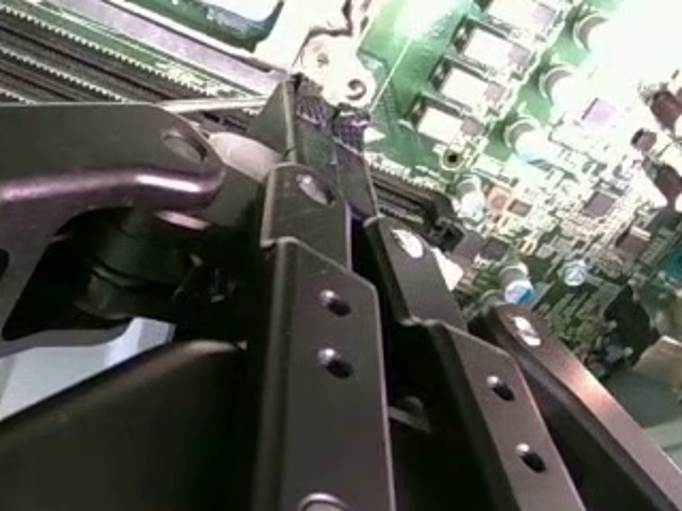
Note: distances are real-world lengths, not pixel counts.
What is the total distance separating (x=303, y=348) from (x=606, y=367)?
193 millimetres

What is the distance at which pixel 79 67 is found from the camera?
0.202 metres

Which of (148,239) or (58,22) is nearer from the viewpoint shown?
(148,239)

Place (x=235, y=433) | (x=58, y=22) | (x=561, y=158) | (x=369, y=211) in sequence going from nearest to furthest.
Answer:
(x=235, y=433) → (x=369, y=211) → (x=58, y=22) → (x=561, y=158)

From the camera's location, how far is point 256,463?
7.4cm

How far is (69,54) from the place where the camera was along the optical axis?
201 mm

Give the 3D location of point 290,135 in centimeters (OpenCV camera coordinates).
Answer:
(-0.9, -2.1, 15.3)

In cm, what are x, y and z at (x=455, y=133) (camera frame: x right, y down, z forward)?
(2.8, -3.0, 21.8)

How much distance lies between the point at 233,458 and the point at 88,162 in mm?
46

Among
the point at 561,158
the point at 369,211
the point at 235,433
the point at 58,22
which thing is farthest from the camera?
the point at 561,158

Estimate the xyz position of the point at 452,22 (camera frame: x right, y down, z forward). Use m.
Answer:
(0.026, -0.054, 0.209)

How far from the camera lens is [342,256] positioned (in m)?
0.121

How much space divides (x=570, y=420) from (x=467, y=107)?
0.381 feet

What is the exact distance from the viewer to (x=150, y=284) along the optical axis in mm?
118

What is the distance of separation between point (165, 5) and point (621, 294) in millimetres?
151

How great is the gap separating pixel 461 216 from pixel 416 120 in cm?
2.9

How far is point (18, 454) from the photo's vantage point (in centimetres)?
6.7

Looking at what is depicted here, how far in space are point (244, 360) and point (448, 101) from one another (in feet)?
0.456

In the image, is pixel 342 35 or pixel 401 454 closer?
pixel 401 454

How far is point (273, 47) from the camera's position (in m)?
0.200

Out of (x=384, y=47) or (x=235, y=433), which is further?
(x=384, y=47)

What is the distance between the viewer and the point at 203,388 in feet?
0.288

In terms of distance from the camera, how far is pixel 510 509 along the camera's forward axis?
8.6cm
